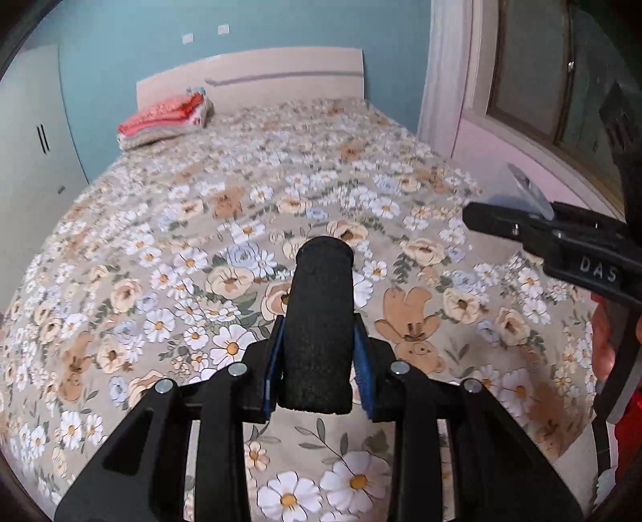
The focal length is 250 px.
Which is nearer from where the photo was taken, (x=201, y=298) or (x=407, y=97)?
(x=201, y=298)

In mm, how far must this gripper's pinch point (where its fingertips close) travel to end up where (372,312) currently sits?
258

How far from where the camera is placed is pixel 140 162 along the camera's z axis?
0.97 metres

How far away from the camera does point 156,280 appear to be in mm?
403

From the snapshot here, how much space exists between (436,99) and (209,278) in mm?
1950

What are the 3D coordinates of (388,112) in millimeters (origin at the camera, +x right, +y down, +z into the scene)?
(594, -1271, 1737)

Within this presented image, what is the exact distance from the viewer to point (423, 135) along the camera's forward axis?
5.625 ft

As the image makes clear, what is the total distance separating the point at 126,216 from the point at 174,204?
195mm

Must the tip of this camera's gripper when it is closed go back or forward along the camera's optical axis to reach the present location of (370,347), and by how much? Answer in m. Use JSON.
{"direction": "back", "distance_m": 0.037}

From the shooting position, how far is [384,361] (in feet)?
0.28

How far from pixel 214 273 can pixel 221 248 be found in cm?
6.8

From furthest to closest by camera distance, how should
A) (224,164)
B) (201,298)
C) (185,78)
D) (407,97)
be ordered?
(407,97)
(185,78)
(224,164)
(201,298)

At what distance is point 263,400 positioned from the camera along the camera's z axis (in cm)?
6.8

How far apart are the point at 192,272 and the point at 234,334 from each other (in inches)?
6.49

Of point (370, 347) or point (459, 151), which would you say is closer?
point (370, 347)

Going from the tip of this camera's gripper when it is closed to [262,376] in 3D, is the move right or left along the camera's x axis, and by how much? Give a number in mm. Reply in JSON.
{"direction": "left", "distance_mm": 19}

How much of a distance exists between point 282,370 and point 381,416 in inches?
1.75

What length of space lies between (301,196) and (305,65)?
4.912ft

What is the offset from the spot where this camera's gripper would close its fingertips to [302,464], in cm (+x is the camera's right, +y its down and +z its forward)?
(-1.7, 19.3, 7.9)

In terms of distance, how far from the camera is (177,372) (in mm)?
288

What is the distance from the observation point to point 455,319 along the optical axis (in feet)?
1.13

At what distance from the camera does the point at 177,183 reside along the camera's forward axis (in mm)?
717

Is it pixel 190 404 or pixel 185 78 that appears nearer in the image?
pixel 190 404

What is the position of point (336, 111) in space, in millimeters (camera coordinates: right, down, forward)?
(114, -945, 1327)

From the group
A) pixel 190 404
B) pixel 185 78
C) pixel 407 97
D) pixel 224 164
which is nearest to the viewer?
pixel 190 404

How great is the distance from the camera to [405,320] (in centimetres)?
35.5

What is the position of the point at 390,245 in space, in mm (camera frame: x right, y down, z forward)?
(144, -35, 474)
